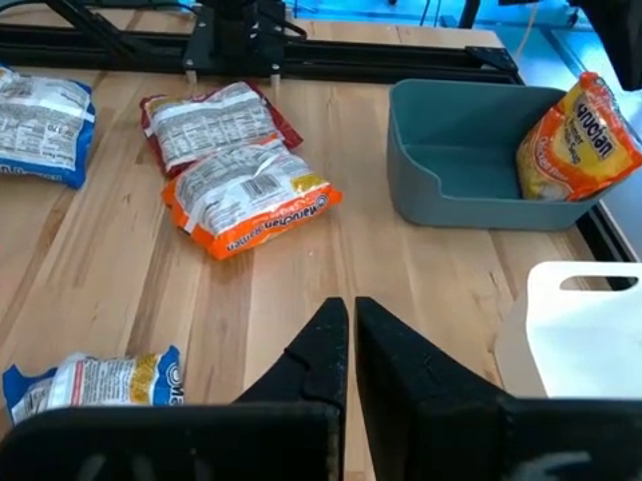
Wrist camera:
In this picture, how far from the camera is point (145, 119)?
446 mm
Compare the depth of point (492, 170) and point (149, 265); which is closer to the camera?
point (149, 265)
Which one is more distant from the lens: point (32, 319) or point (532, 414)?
point (32, 319)
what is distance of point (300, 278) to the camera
370 mm
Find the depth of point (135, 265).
363 mm
